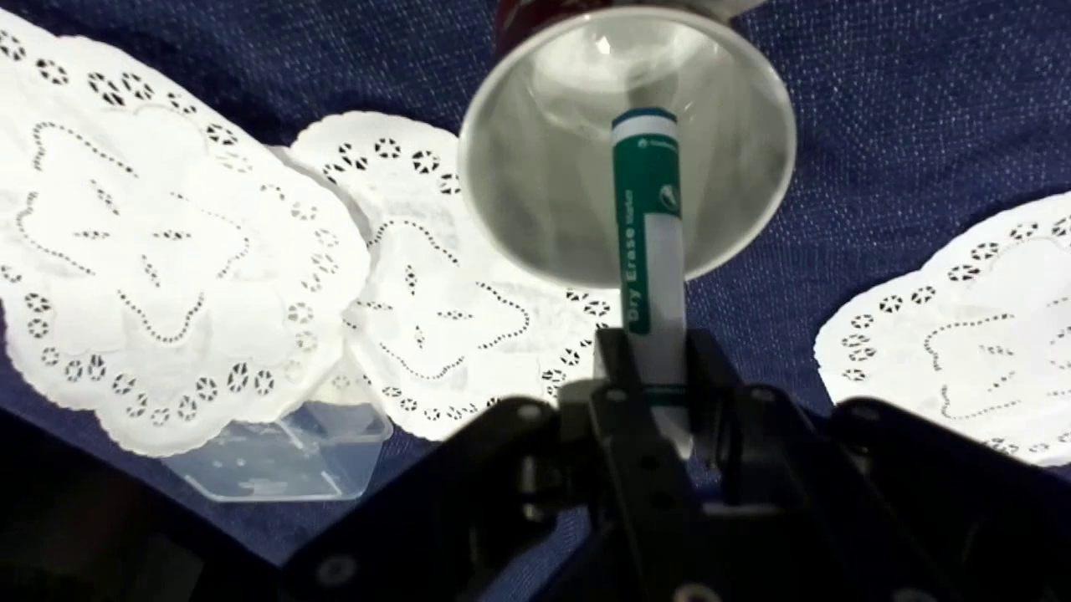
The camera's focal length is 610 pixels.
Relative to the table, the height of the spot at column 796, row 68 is 0 cm.
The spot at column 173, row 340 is 2 cm above the table.
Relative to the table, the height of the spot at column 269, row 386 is 4 cm.
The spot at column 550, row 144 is 4 cm above the table.
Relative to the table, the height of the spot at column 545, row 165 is 5 cm.
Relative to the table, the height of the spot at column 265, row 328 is 2 cm.
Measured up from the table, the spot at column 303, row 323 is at 2 cm.
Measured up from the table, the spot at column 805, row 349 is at 0 cm.
